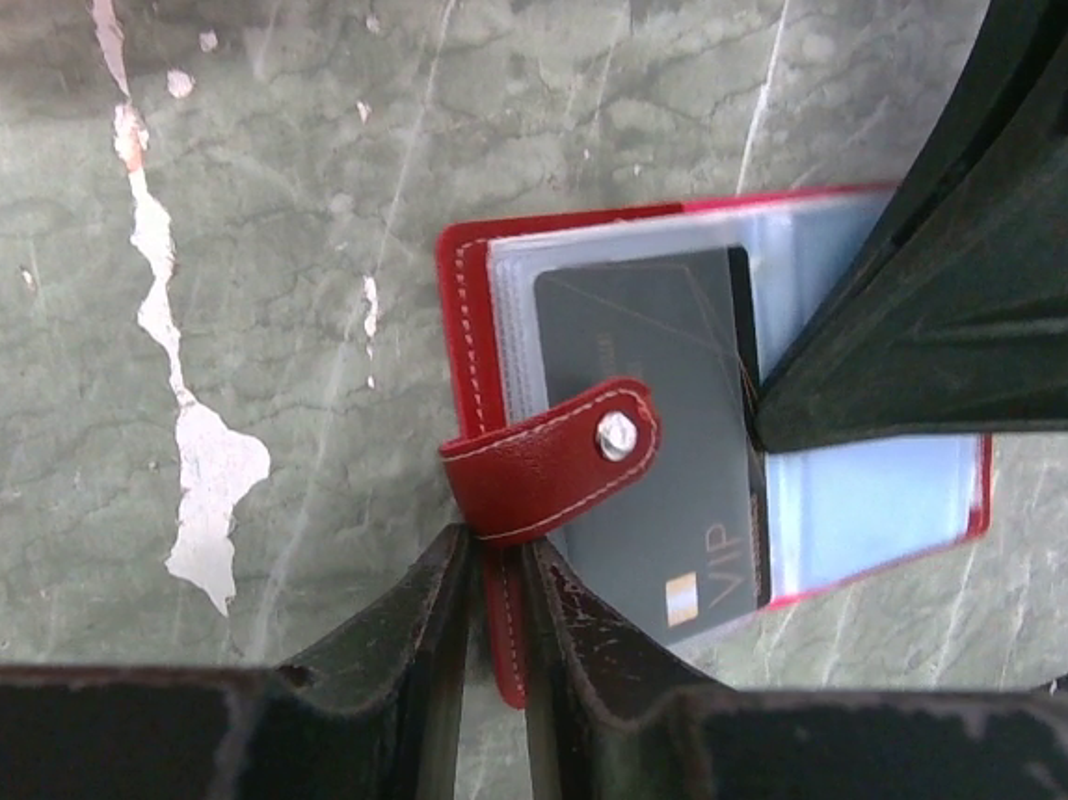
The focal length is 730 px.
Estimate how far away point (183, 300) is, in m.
0.125
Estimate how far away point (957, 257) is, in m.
0.129
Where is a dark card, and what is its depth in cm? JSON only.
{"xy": [674, 549], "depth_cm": 16.2}
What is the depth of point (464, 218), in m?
0.143
